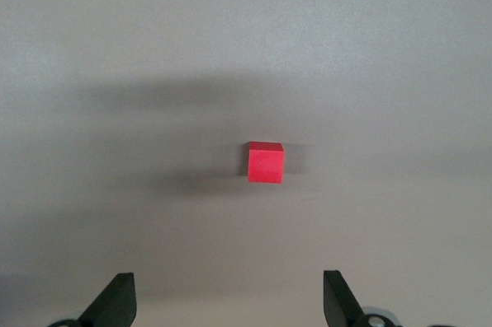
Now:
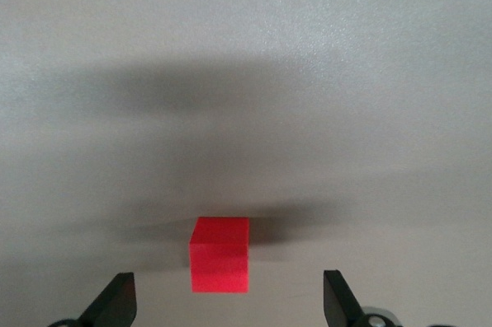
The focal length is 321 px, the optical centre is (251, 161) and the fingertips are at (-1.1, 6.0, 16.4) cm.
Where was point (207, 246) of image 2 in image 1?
[259, 152]
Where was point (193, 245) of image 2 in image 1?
[251, 151]
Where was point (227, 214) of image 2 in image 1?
[268, 140]
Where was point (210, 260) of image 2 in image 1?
[260, 161]
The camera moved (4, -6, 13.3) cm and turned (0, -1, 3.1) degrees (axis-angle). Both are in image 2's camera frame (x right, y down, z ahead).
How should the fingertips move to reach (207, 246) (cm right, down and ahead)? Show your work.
In image 1: (259, 152)
Lens distortion: small
Corrected for the turn = (259, 152) rotated by (0, 1, -3.1) degrees = (264, 151)
Disparity in y = 151 - 246 = -95 px
Pixels from centre = 151 - 161 = -10 px
Depth = (focal length * move down - pixels from centre * move ahead) / disparity = (321 * (-6) - (-10) * 13.3) / (-95) = (-1926 - (-133)) / (-95) = -1793 / (-95) = 18.9 cm
Right of the camera = (x - centre x) * depth / focal length = (207 - 251) * 18.9 / 321 = -2.6 cm
Down from the camera = (y - centre y) * depth / focal length = (246 - 161) * 18.9 / 321 = 5.0 cm
From the fingertips = (right, down, depth) - fingertips = (-2.6, 5.0, 18.9) - (-1.1, 6.0, 16.4) = (-1.5, -1.0, 2.5) cm
Would closing now pinch that exact spot? no
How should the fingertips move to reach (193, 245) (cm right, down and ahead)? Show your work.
In image 1: (251, 151)
Lens distortion: small
Corrected for the turn = (251, 151) rotated by (0, 1, -3.1) degrees = (256, 151)
Disparity in y = 151 - 245 = -94 px
Pixels from centre = 151 - 161 = -10 px
Depth = (focal length * move down - pixels from centre * move ahead) / disparity = (321 * (-6) - (-10) * 13.3) / (-94) = (-1926 - (-133)) / (-94) = -1793 / (-94) = 19.1 cm
Right of the camera = (x - centre x) * depth / focal length = (193 - 251) * 19.1 / 321 = -3.5 cm
Down from the camera = (y - centre y) * depth / focal length = (245 - 161) * 19.1 / 321 = 5.0 cm
From the fingertips = (right, down, depth) - fingertips = (-3.5, 5.0, 19.1) - (-1.1, 6.0, 16.4) = (-2.4, -1.0, 2.7) cm
Would closing now pinch that exact spot? no
